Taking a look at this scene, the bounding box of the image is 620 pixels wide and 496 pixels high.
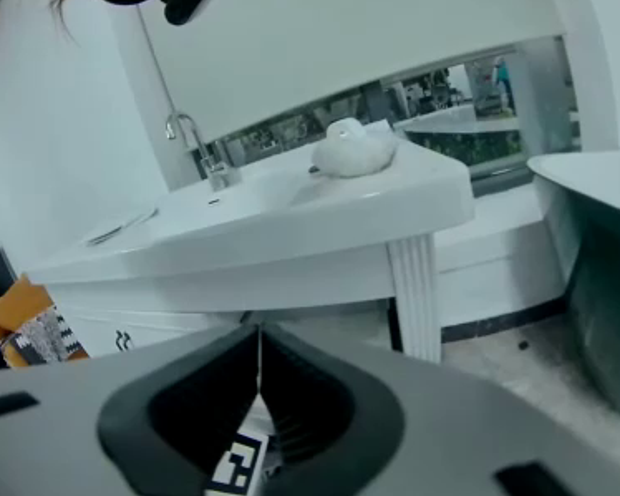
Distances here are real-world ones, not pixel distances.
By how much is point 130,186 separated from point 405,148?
0.990 meters

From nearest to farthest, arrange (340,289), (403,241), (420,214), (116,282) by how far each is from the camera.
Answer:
(420,214), (403,241), (340,289), (116,282)

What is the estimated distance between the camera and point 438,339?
32.1 cm

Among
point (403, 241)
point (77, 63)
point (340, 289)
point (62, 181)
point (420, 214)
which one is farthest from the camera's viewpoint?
point (62, 181)

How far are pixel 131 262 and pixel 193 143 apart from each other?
2.556 ft

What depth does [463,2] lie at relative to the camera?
51.4cm

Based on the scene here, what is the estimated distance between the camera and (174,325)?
1.361 ft

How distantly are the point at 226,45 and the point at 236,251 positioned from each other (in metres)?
0.853

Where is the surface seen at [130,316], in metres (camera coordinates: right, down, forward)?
(-0.361, 0.157, 0.439)

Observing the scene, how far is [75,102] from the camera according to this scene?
2.177 ft

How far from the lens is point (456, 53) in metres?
0.606

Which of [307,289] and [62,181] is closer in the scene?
[307,289]

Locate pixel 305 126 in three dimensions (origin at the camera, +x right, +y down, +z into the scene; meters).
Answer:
(-0.008, -0.666, 1.283)

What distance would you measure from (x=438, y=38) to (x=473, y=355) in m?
1.081

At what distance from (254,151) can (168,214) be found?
2.618ft

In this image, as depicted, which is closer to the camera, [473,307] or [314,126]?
[473,307]

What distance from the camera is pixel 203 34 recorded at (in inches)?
25.58

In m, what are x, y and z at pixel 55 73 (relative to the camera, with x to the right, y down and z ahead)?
(-1.158, -0.757, 0.600)

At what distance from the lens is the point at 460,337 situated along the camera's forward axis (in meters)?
0.913

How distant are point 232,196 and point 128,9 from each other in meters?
0.975

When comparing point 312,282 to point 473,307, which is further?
point 473,307

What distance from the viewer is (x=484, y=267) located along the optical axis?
77.2 centimetres

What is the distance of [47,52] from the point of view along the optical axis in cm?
54.4
